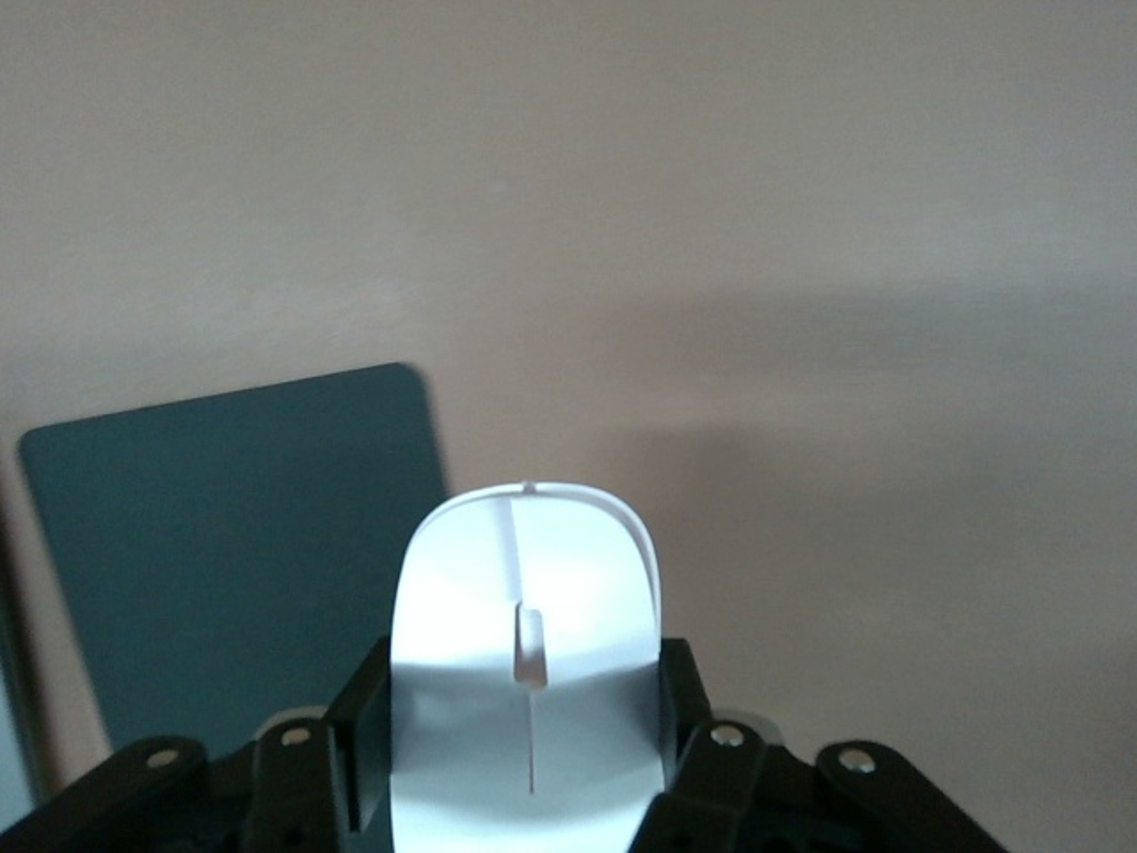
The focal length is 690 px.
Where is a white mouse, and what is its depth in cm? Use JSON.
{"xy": [526, 603], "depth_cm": 14.6}
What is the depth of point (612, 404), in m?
0.260
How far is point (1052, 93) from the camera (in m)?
0.241
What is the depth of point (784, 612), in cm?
27.3
